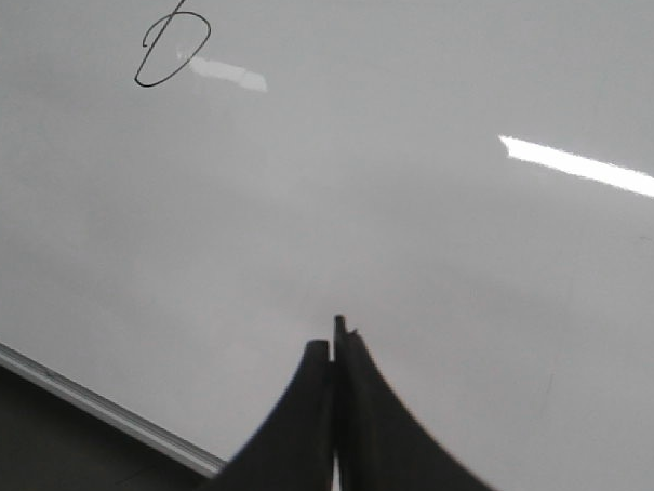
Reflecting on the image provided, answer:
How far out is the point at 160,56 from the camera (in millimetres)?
389

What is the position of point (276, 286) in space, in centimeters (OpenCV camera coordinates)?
(-3.5, 2.8, 36.7)

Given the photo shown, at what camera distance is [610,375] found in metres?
0.301

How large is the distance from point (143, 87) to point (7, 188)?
0.514 feet

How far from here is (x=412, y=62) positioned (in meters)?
0.329

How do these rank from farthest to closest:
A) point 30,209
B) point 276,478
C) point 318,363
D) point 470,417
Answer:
point 30,209 > point 470,417 > point 318,363 > point 276,478

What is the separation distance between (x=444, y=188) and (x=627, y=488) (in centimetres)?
19.5

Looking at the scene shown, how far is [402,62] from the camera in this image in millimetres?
331

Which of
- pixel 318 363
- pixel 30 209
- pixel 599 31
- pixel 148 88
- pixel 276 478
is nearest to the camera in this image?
pixel 276 478

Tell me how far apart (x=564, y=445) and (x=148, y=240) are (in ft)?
1.015

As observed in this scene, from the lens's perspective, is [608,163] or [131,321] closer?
[608,163]

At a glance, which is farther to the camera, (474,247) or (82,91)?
(82,91)

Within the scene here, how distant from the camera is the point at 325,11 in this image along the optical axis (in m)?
0.345

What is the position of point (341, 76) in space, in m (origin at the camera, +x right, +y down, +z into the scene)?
(0.009, -0.110, 0.344)

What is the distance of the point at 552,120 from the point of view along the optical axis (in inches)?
11.99

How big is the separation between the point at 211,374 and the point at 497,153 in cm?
24.9

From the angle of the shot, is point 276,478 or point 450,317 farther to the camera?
point 450,317

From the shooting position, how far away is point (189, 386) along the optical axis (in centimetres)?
39.9

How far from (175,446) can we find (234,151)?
0.228 meters

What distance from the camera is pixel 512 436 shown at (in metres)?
0.318

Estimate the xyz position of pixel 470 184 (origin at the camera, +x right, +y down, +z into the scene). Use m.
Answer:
(0.087, -0.037, 0.321)

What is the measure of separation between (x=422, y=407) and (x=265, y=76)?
0.788 ft

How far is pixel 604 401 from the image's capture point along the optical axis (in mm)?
302
